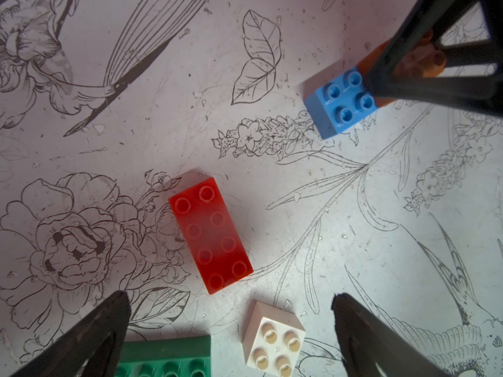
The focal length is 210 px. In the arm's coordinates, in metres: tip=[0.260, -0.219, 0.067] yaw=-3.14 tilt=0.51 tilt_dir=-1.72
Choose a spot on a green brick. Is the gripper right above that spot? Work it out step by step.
Green brick: at (174, 357)
Spot straight below the gripper: (228, 272)
Offset right in the picture ≈ -0.033 m
Offset up in the picture ≈ -0.052 m
Picture right, in the arm's axes = (cos(yaw), sin(yaw)) = (cos(-3.14), sin(-3.14)) = (-1.000, -0.002)
Picture up, in the arm's axes = (-sin(yaw), cos(yaw)) = (0.002, -1.000)
Move = offset right * picture right + offset up * picture up = -0.033 * (-1.000, -0.002) + (-0.052) * (0.002, -1.000) = (0.033, 0.052) m
Target = tip + move = (0.260, -0.219) + (0.033, 0.052) = (0.293, -0.167) m
Distance to move = sqrt(0.033^2 + 0.052^2) = 0.062 m
Lined up (within 0.02 m)? 0.062 >= 0.02, so no
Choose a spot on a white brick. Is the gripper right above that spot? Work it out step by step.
White brick: at (275, 334)
Spot straight below the gripper: (228, 272)
Offset right in the picture ≈ 0.031 m
Offset up in the picture ≈ -0.039 m
Picture right, in the arm's axes = (cos(yaw), sin(yaw)) = (cos(-3.14), sin(-3.14)) = (-1.000, -0.002)
Picture up, in the arm's axes = (-sin(yaw), cos(yaw)) = (0.002, -1.000)
Move = offset right * picture right + offset up * picture up = 0.031 * (-1.000, -0.002) + (-0.039) * (0.002, -1.000) = (-0.031, 0.039) m
Target = tip + move = (0.260, -0.219) + (-0.031, 0.039) = (0.229, -0.180) m
Distance to move = sqrt((-0.031)^2 + 0.039^2) = 0.050 m
Lined up (within 0.02 m)? 0.050 >= 0.02, so no
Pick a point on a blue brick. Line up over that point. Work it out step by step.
Blue brick: at (342, 102)
Spot straight below the gripper: (228, 272)
Offset right in the picture ≈ 0.075 m
Offset up in the picture ≈ 0.102 m
Picture right, in the arm's axes = (cos(yaw), sin(yaw)) = (cos(-3.14), sin(-3.14)) = (-1.000, -0.002)
Picture up, in the arm's axes = (-sin(yaw), cos(yaw)) = (0.002, -1.000)
Move = offset right * picture right + offset up * picture up = 0.075 * (-1.000, -0.002) + 0.102 * (0.002, -1.000) = (-0.075, -0.102) m
Target = tip + move = (0.260, -0.219) + (-0.075, -0.102) = (0.185, -0.321) m
Distance to move = sqrt((-0.075)^2 + (-0.102)^2) = 0.127 m
Lined up already (within 0.02 m)? 0.127 >= 0.02, so no
